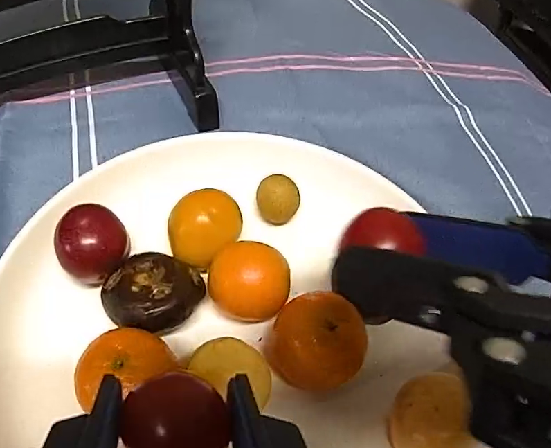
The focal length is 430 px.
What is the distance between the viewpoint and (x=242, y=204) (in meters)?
0.24

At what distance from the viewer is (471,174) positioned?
303mm

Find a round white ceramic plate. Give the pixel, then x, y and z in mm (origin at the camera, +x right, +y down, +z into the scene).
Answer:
[318,163], at (26, -35, 247)

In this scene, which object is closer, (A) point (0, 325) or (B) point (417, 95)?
(A) point (0, 325)

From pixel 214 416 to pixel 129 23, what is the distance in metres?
0.28

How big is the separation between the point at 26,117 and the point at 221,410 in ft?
0.91

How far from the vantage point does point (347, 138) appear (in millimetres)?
303

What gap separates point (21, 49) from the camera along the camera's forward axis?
25.1 cm

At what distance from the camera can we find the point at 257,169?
245 mm

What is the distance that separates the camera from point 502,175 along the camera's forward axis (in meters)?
0.31

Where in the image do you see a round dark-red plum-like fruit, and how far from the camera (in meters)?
[174,428], 0.096 meters

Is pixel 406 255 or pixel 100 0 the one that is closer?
pixel 406 255

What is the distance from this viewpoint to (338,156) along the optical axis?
0.25 m

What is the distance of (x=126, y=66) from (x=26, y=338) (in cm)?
25.1

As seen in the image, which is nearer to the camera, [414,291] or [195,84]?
[414,291]

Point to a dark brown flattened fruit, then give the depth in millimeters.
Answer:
(154,291), 178 millimeters

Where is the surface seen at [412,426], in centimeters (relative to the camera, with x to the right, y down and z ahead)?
(6.4, 8.4, 16.4)

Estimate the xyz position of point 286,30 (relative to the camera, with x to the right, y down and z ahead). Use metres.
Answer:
(0.018, -0.182, 0.375)

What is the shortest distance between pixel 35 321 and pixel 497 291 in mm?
191

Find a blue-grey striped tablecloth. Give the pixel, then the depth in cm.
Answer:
[381, 46], 38.2 cm

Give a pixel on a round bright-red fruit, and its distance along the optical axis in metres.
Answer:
(384, 234), 0.134 metres

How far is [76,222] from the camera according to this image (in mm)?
183
